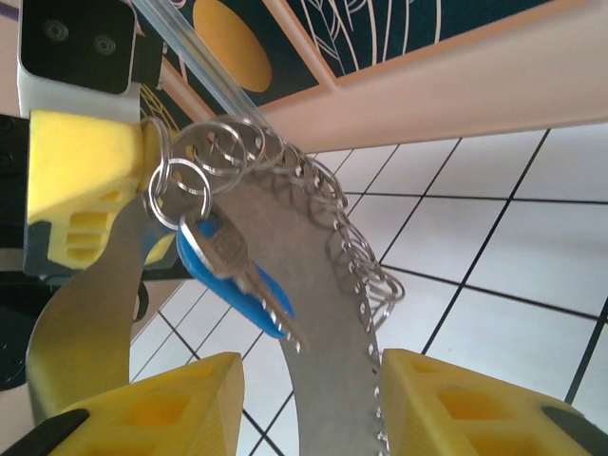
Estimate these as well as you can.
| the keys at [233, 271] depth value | 9 cm. |
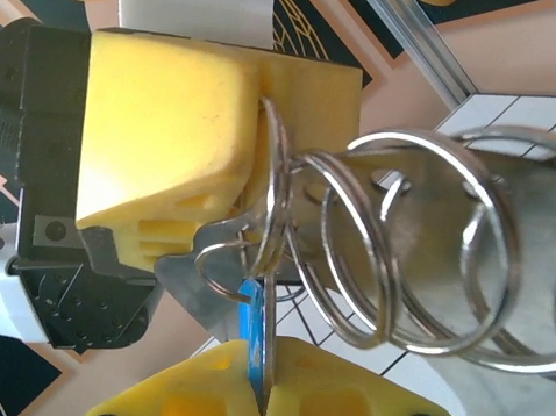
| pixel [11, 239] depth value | 25 cm. |
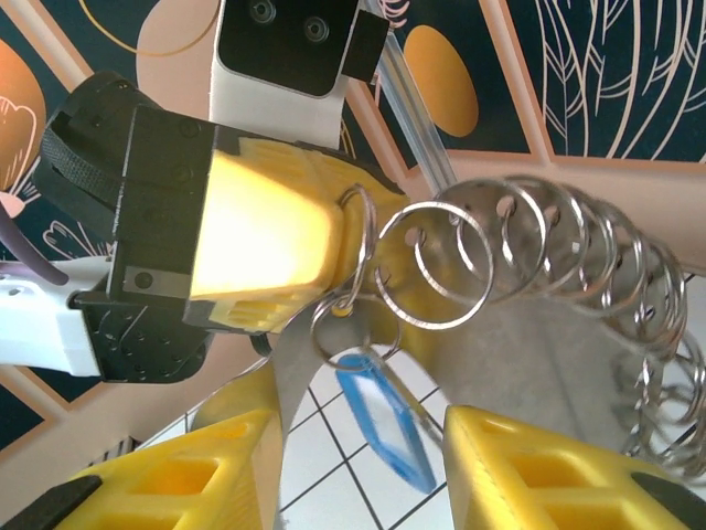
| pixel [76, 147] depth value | 19 cm. |
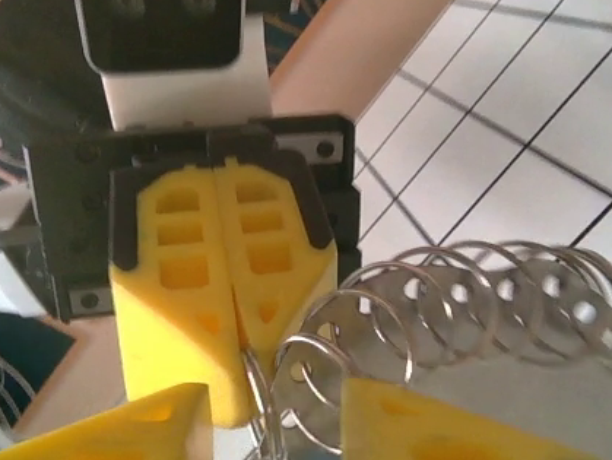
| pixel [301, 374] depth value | 11 cm. |
